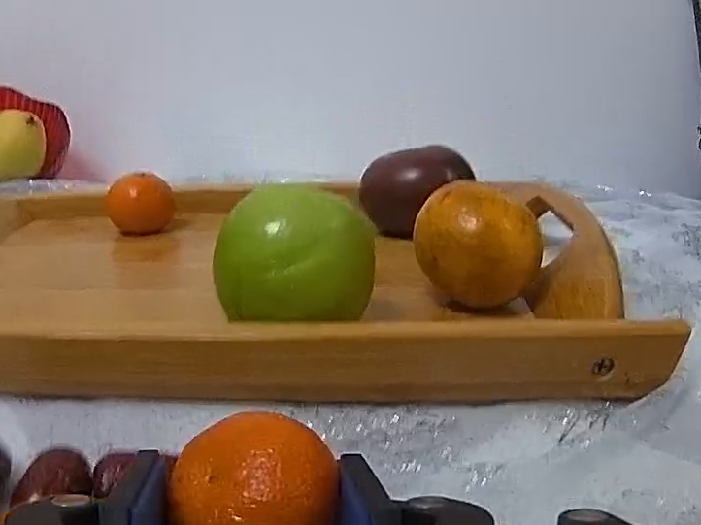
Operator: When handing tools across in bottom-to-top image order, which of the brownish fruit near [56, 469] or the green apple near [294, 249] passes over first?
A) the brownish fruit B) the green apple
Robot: A
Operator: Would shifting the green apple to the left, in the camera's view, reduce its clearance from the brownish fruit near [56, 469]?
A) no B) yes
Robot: B
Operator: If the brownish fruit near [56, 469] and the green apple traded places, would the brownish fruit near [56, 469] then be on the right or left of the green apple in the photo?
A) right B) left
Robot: A
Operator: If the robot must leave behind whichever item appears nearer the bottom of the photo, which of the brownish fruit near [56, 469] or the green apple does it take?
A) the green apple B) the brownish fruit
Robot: A
